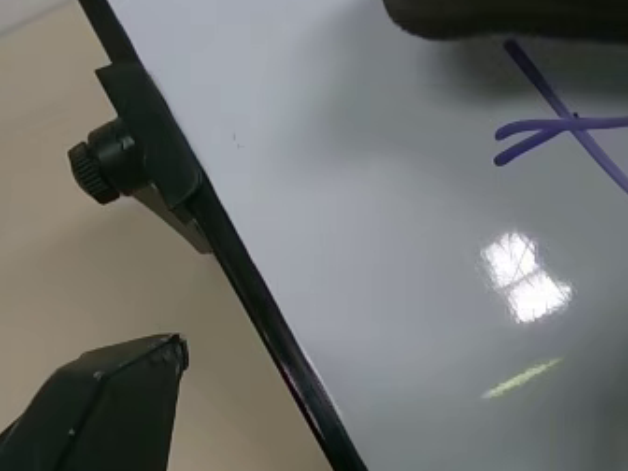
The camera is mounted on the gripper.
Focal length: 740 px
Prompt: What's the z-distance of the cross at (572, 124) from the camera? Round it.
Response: 13cm

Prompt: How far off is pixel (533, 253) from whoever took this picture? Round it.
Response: 13cm

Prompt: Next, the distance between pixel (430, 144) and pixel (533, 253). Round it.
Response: 3cm

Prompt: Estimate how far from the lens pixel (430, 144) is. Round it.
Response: 14cm

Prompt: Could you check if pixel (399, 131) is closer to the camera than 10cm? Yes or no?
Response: no

